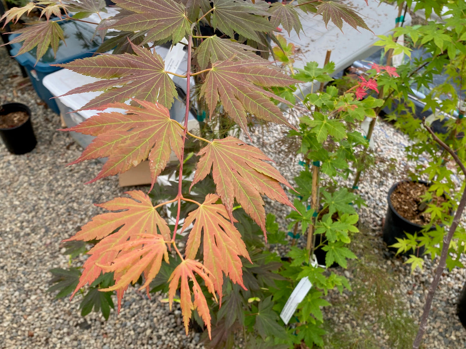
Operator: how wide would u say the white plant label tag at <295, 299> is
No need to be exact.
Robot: 3 cm
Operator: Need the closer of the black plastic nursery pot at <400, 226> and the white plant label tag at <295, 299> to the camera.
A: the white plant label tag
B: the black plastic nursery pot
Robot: A
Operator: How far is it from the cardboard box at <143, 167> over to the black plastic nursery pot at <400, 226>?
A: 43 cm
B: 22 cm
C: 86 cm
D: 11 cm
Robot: C
